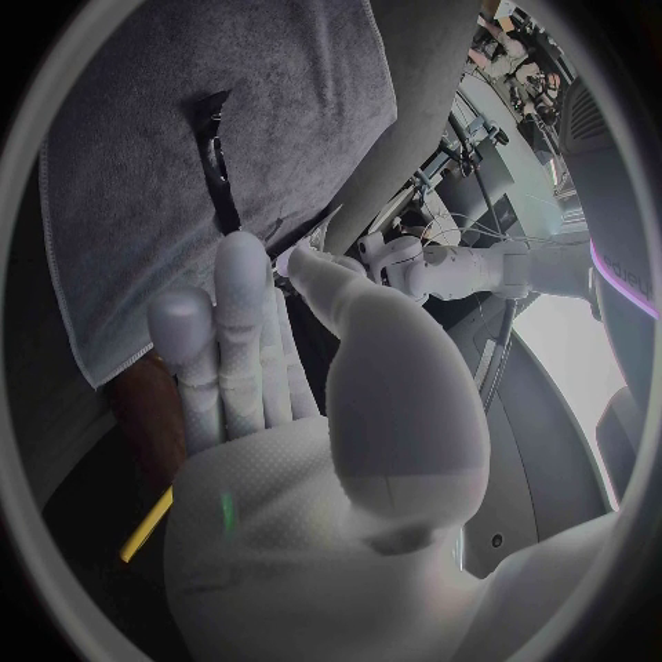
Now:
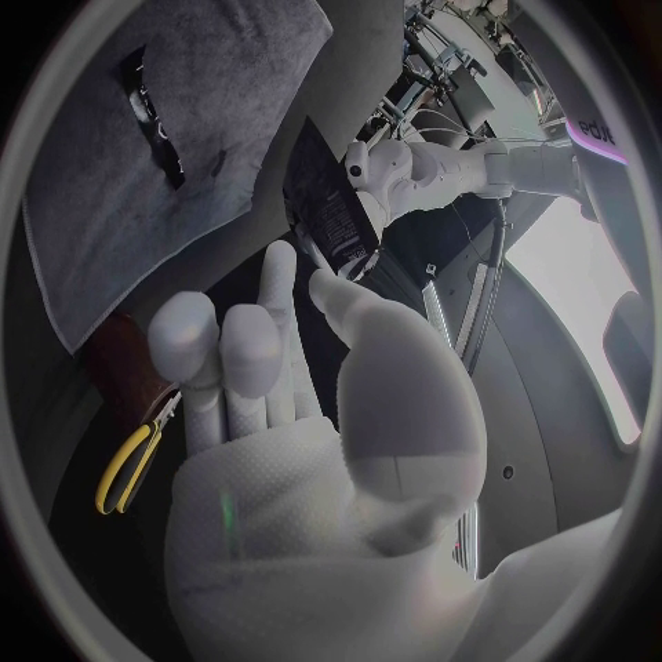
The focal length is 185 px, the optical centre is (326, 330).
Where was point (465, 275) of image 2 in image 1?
[471, 340]
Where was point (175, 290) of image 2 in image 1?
hidden
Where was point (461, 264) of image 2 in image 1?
[467, 327]
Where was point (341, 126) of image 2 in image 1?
[378, 196]
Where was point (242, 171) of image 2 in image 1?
[290, 238]
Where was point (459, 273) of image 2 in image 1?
[465, 336]
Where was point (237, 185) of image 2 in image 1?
[283, 249]
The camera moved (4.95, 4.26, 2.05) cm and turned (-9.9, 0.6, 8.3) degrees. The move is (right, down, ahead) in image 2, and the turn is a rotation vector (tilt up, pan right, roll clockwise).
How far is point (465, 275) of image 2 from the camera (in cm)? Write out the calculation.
Match in image 1: (471, 340)
Lens distortion: too large to triangulate
Depth ≈ 188.7 cm
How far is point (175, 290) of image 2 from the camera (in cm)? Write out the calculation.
Match in image 1: hidden, so can't triangulate
Depth ≈ 25.3 cm
